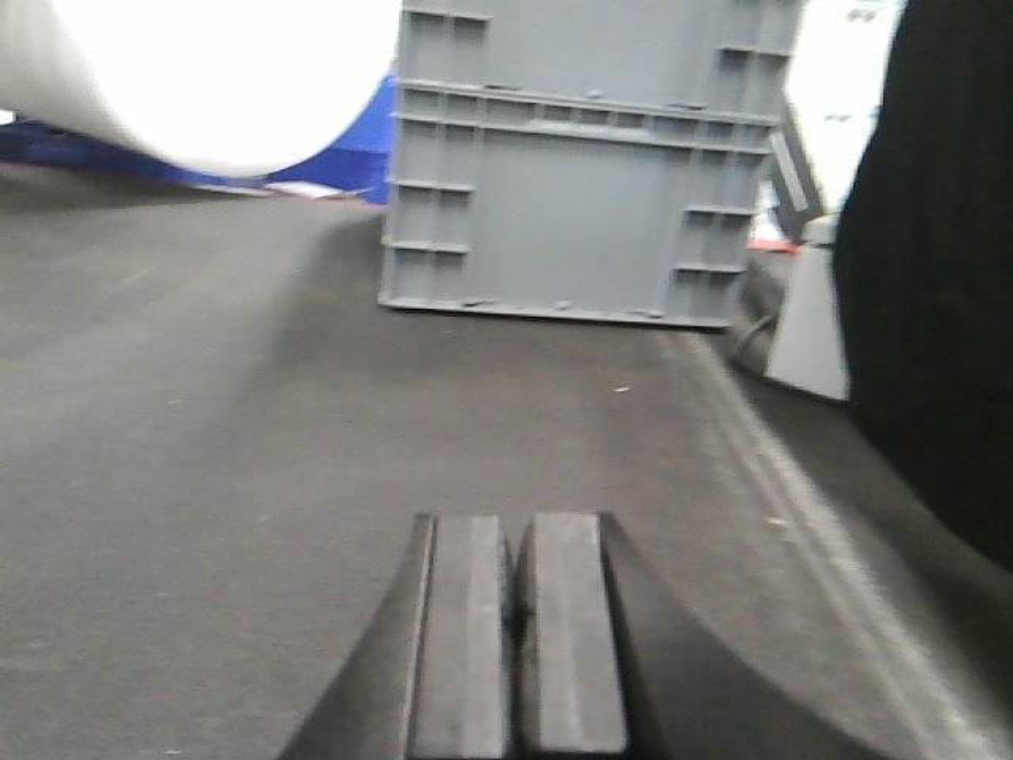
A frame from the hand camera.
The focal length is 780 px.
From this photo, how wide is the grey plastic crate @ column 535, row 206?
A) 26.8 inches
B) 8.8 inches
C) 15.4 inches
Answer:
B)
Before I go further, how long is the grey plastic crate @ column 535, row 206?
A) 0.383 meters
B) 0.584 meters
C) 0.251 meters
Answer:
A)
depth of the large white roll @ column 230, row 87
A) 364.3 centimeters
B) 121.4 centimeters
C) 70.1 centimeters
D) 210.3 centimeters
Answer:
B)
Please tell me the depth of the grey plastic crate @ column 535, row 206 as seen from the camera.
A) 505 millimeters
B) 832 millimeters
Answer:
B)
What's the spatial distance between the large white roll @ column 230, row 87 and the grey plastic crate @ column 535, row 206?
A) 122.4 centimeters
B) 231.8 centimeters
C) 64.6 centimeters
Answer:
C)
